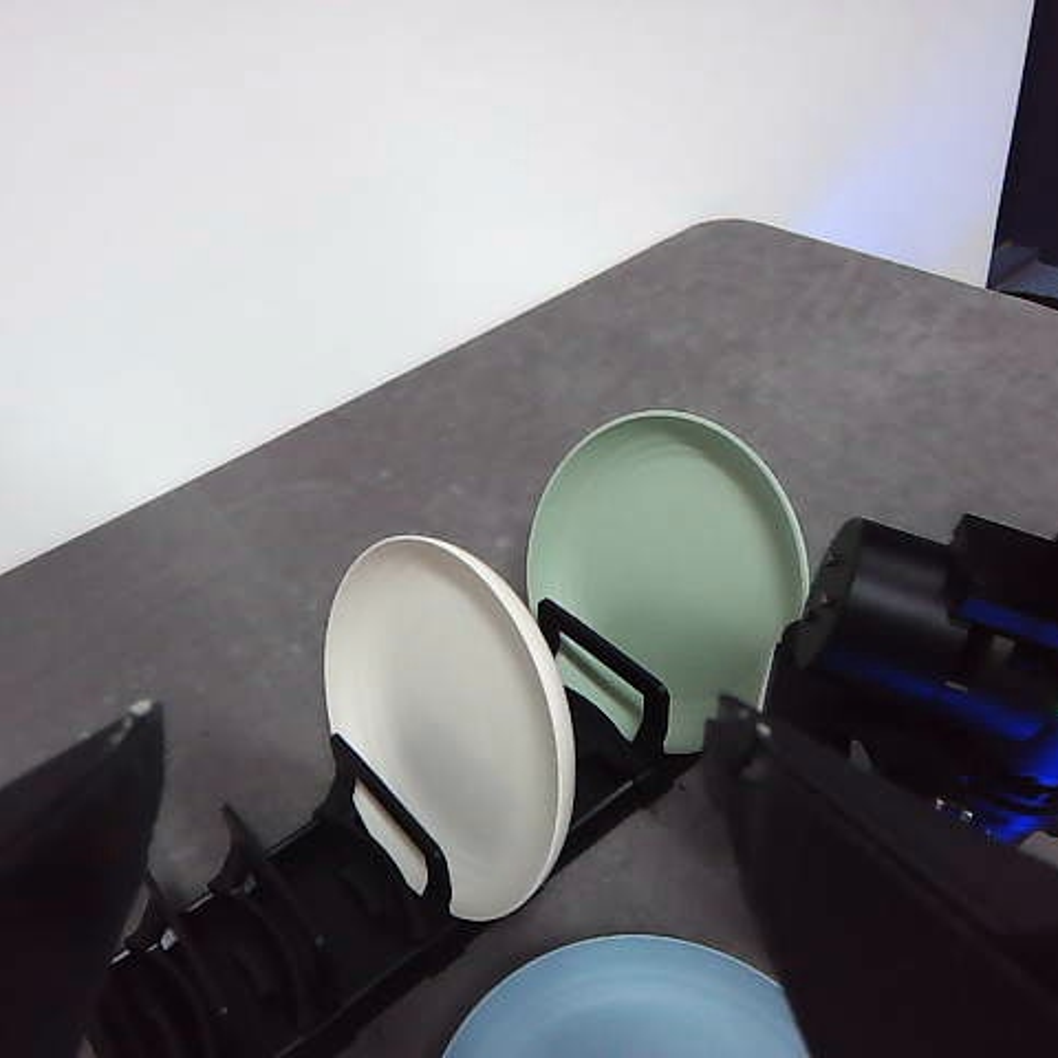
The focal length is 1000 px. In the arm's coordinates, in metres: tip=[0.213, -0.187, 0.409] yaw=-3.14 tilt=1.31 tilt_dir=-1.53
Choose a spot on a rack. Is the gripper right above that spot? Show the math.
Rack: pixel (305, 935)
Where the gripper would land: below the picture
Offset right in the picture ~ -0.122 m
Offset up in the picture ~ 0.212 m
Picture right, in the arm's axes = (cos(yaw), sin(yaw)) = (cos(-3.14), sin(-3.14)) = (-1.000, -0.002)
Picture up, in the arm's axes = (-sin(yaw), cos(yaw)) = (0.002, -1.000)
Move = offset right * picture right + offset up * picture up = -0.122 * (-1.000, -0.002) + 0.212 * (0.002, -1.000) = (0.122, -0.212) m
Target = tip + move = (0.213, -0.187) + (0.122, -0.212) = (0.335, -0.399) m
Length of the move = sqrt(0.122**2 + (-0.212)**2) = 0.245 m
Lined up (within 0.02 m)? 0.245 >= 0.02, so no
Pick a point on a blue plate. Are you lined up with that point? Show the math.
Blue plate: pixel (613, 997)
Where the gripper would land: below the picture
Offset right in the picture ~ 0.033 m
Offset up in the picture ~ 0.173 m
Picture right, in the arm's axes = (cos(yaw), sin(yaw)) = (cos(-3.14), sin(-3.14)) = (-1.000, -0.002)
Picture up, in the arm's axes = (-sin(yaw), cos(yaw)) = (0.002, -1.000)
Move = offset right * picture right + offset up * picture up = 0.033 * (-1.000, -0.002) + 0.173 * (0.002, -1.000) = (-0.033, -0.173) m
Target = tip + move = (0.213, -0.187) + (-0.033, -0.173) = (0.180, -0.360) m
Length of the move = sqrt((-0.033)**2 + (-0.173)**2) = 0.176 m
Lined up (within 0.02 m)? 0.176 >= 0.02, so no
